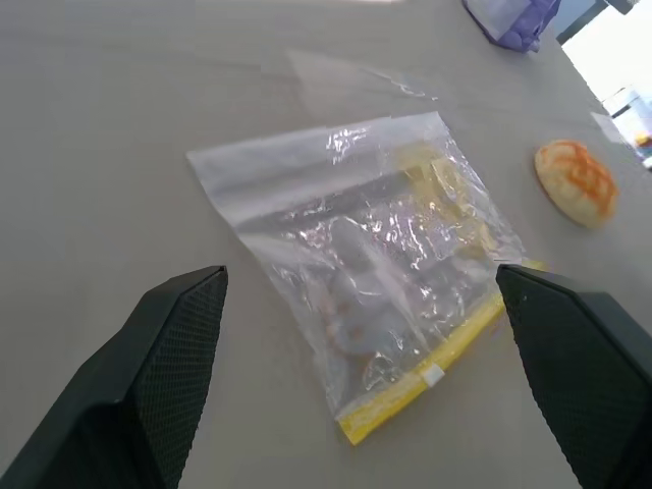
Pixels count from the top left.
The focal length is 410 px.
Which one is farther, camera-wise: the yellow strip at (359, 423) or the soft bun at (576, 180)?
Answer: the soft bun
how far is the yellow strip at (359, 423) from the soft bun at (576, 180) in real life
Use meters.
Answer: 0.333 m
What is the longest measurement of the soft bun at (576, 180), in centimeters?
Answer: 9.3 cm
